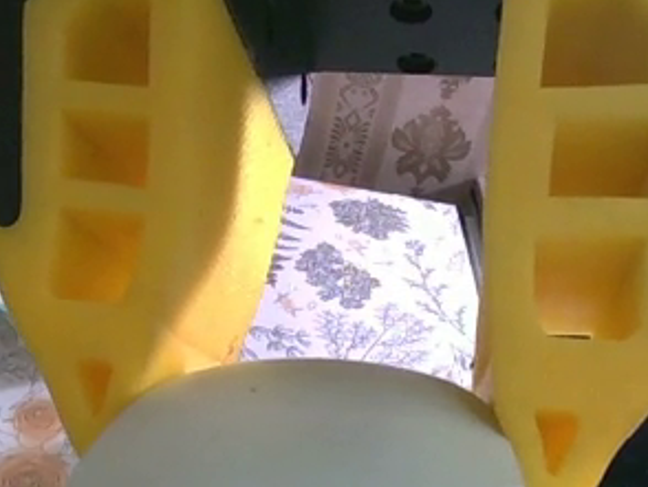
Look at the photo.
Q1. Work out how far point <336, 223> is from point <547, 170>. Give it in cm. A rough figure will do. Format: JSON
A1. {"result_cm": 57}

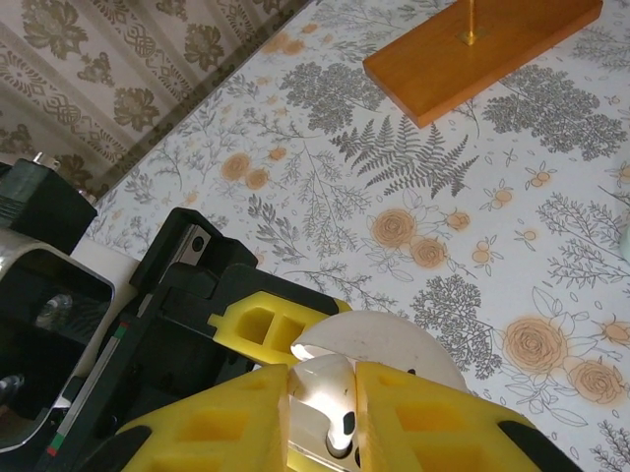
Q2. Work out how far point <349, 143> is from point <296, 351>. Give it in cm. A rough figure will do. Format: JSON
A2. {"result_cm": 35}

